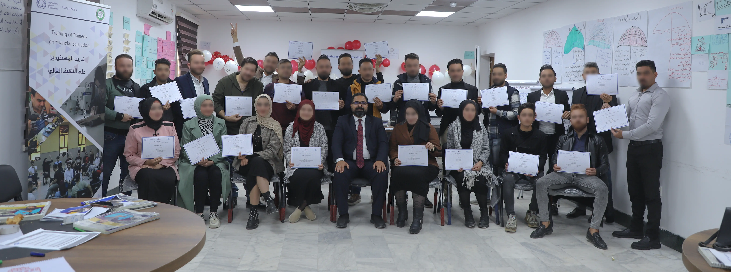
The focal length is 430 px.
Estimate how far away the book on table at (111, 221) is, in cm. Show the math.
Edges: (73, 224), (159, 214)
Actual size ~ 38.0 cm
Size in the image = sqrt((159 - 73)**2 + (224 - 214)**2) = 87 px
Depth = focal length * actual size / size in the image = 430 * 38.0 / 87 = 187.8 cm
